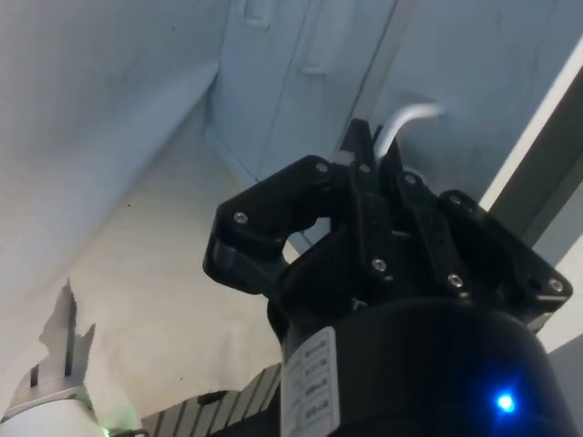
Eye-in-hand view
Nearer to camera: the spot at pixel column 371, row 15, or the spot at pixel column 127, row 365? The spot at pixel column 371, row 15
From where this photo was taken, how far away is the spot at pixel column 196, row 145? 55.3 cm
For this image, is the spot at pixel column 178, row 228 less than 30 cm away from the camera? Nope
Could you estimate how far the spot at pixel column 211, row 147 is from the camera? 56.4 cm
Find the distance between the spot at pixel column 178, row 228 and the spot at pixel column 136, row 213. 6.0 cm
Does the gap between the lens and the spot at pixel column 156, row 199 exceed 26 cm? Yep
The spot at pixel column 127, row 365 and the spot at pixel column 156, row 199: distance? 28.8 cm
Has the spot at pixel column 136, row 213 got more than 20 cm of space between it and the camera? Yep
